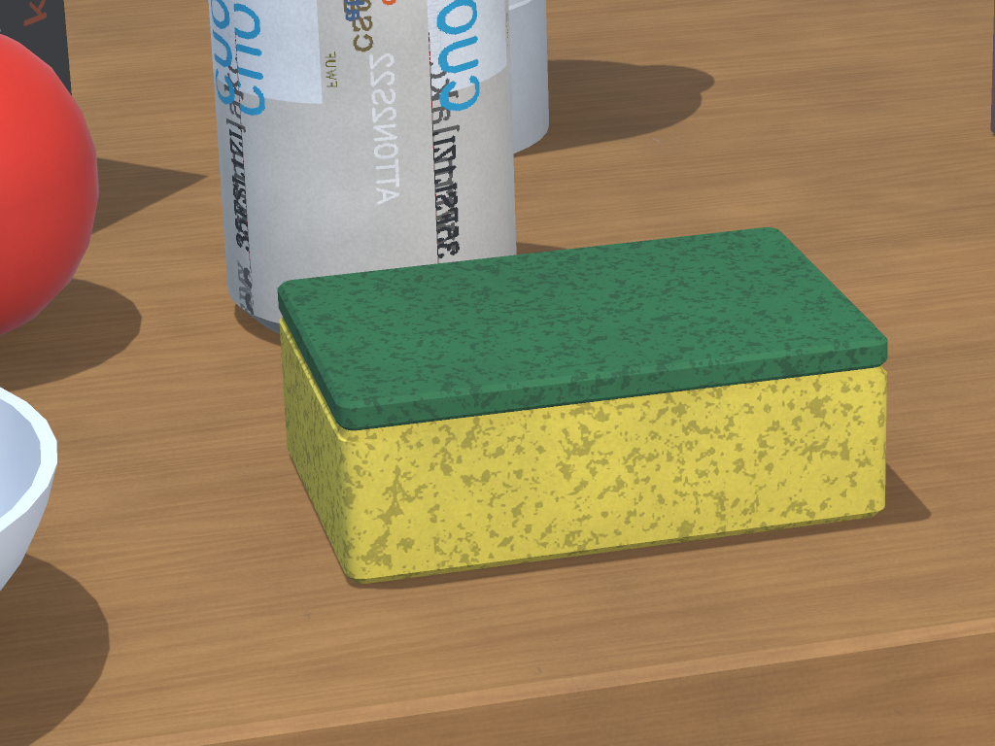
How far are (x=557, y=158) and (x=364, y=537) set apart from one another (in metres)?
0.266

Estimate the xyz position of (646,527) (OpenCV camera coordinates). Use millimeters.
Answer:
(29, 30, 621)

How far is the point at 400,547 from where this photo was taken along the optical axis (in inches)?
24.01

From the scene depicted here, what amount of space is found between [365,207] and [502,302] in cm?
7.7

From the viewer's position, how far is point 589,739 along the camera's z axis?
57.8cm

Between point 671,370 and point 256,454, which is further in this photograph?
point 256,454

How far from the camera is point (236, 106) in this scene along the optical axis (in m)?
0.717

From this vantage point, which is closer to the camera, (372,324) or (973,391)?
(372,324)

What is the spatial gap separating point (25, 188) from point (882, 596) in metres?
0.220

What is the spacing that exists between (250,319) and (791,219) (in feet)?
0.477

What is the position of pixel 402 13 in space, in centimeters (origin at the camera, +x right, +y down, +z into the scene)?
(-2.1, -7.9, 69.6)

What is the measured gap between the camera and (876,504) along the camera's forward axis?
2.072 feet

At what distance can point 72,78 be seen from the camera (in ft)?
3.083

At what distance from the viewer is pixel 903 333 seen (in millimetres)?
727

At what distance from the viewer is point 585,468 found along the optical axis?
613 mm

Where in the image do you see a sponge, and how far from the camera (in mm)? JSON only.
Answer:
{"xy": [580, 402], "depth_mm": 609}

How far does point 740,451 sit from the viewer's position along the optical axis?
62.0cm

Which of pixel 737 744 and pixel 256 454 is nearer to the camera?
pixel 737 744
